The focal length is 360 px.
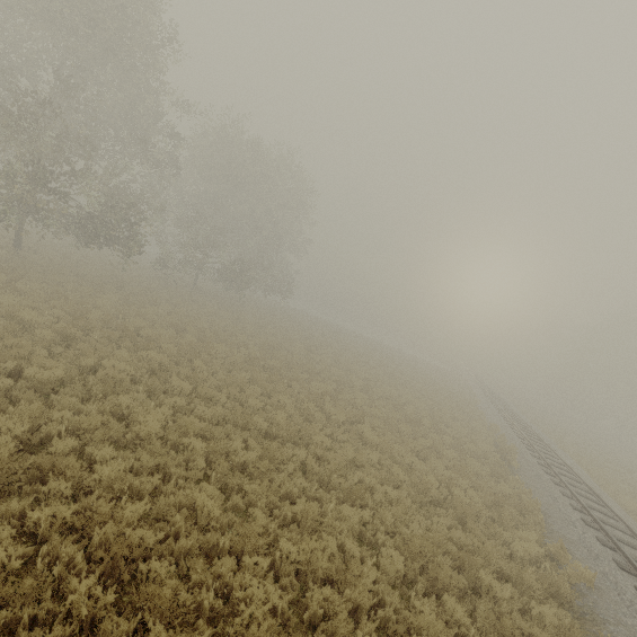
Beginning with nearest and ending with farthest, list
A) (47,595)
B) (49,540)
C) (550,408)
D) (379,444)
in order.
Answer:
(47,595) < (49,540) < (379,444) < (550,408)

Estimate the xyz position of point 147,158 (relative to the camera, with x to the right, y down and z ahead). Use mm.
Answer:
(-10805, -10001, 22579)

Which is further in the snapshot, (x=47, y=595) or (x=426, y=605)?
(x=426, y=605)

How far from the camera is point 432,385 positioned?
3262 centimetres

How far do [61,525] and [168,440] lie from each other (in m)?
3.35

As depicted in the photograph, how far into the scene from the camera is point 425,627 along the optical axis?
585cm

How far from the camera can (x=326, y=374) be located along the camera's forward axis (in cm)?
2091

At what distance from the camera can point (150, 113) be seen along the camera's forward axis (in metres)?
24.2

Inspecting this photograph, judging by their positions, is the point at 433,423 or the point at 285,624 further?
the point at 433,423

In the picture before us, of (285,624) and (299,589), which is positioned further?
(299,589)

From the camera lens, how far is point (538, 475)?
16.8 metres

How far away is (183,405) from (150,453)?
2549mm

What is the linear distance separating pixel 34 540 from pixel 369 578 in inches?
222

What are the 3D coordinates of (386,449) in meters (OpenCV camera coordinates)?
(2.39, 4.70, 12.86)

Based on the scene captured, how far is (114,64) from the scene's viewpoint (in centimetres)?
2011

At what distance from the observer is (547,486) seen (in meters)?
15.6

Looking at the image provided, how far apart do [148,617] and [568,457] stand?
1098 inches

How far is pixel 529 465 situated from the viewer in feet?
59.5

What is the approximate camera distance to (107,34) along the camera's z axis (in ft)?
55.2

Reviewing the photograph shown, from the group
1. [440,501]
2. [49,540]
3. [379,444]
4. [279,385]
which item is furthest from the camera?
[279,385]

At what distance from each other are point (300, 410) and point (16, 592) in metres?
9.94

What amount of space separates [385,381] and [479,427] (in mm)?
6808
